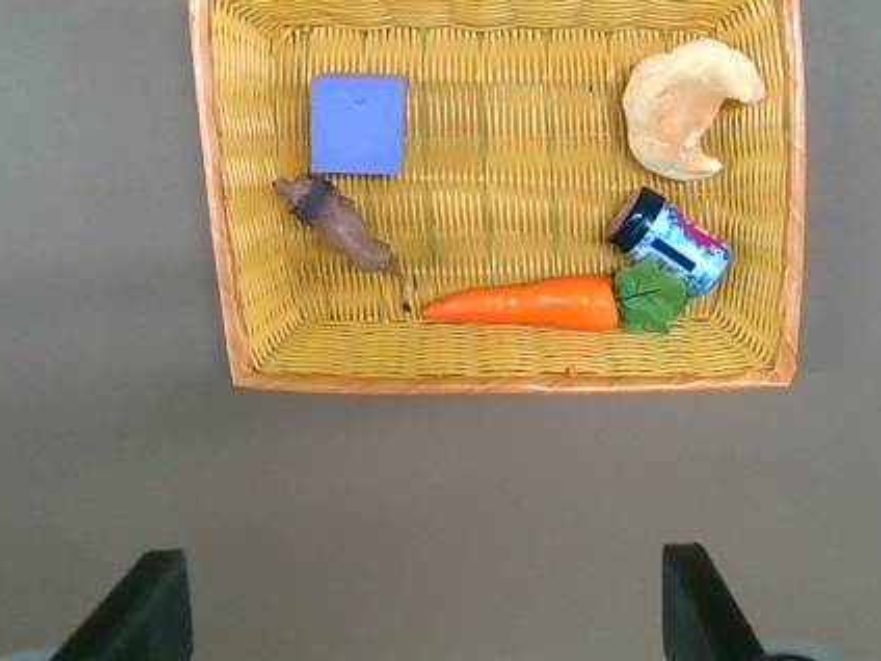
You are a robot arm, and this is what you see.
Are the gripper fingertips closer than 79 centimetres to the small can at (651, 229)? yes
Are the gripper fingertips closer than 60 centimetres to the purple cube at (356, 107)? yes
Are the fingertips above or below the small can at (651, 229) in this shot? below
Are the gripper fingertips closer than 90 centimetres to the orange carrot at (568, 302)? yes
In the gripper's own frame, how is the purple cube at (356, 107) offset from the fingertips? 6.9 centimetres left, 12.0 centimetres up, 38.1 centimetres forward
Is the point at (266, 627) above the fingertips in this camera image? no
